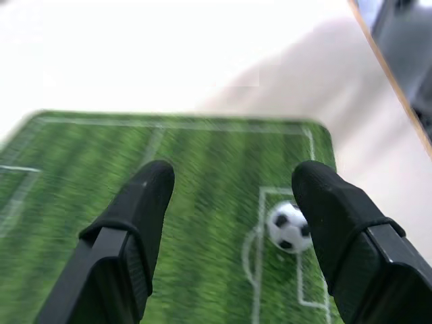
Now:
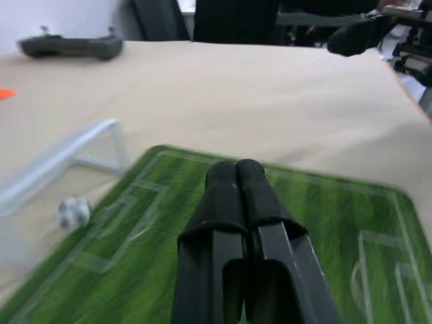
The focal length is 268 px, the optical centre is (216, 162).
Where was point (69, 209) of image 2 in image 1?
out of view
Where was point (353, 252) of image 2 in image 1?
[253, 213]
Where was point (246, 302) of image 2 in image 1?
on the gripper
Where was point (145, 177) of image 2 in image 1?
[19, 156]
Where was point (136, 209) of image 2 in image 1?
[3, 200]
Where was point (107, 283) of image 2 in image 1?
out of view
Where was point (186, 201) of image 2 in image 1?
[65, 179]
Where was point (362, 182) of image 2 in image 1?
[276, 120]
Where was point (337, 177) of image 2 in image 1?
[247, 118]
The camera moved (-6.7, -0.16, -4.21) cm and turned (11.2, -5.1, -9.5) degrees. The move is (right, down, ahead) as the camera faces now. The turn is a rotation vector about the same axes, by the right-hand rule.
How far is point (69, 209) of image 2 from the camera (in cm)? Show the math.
Same point in image 1: out of view, so can't triangulate
Depth: about 23.2 cm
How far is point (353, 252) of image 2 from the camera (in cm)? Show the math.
Same point in image 1: (253, 213)
Lens distortion: small
With the camera's turn undone = (253, 213) rotated by (-11.2, 5.1, 9.5) degrees = (266, 279)
Shift in x = 266 - 353 = -87 px
Pixels from centre = 266 - 216 = 50 px
Depth = (focal length * move right - pixels from centre * move ahead) / shift = (268 * (-6.7) - 50 * (-4.21)) / (-87) = (-1795.6 - (-210.5)) / (-87) = -1585.1 / (-87) = 18.2 cm
